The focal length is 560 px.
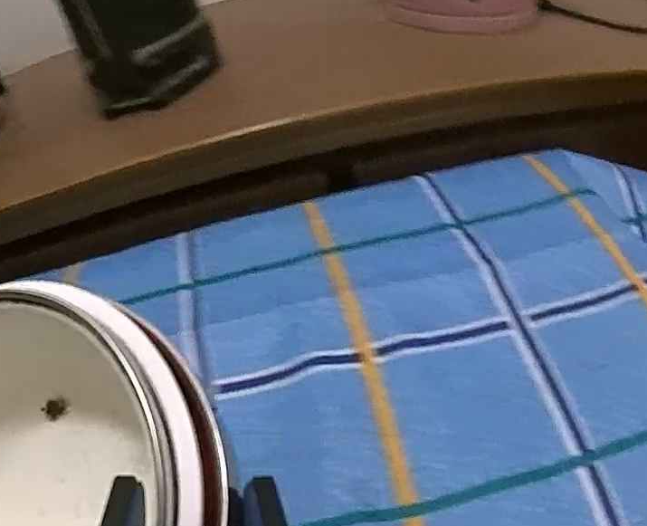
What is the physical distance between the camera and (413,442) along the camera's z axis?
22.4cm

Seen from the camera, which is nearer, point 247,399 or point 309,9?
point 247,399

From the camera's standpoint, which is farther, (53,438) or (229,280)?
(229,280)

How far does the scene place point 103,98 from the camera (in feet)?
1.322

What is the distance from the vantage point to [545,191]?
13.36 inches

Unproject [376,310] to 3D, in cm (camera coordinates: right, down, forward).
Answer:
(2.7, 2.3, 27.9)

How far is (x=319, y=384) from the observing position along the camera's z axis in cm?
25.2

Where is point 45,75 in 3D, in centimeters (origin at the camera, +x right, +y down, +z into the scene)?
(-30.9, -23.3, 56.6)

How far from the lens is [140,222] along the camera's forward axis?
372 mm

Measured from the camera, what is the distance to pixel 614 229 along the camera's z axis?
0.305 meters

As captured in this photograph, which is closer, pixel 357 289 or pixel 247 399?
pixel 247 399

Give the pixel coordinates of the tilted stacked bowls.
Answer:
[23, 461]

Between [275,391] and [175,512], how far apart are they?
15.7cm

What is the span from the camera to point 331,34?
477mm

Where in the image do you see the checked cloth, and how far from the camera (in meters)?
(521,368), 0.246 meters

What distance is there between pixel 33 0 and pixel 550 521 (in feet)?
2.438

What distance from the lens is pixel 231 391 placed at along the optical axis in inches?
10.00

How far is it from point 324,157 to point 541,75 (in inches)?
6.99

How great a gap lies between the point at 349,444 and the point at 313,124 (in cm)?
21.3
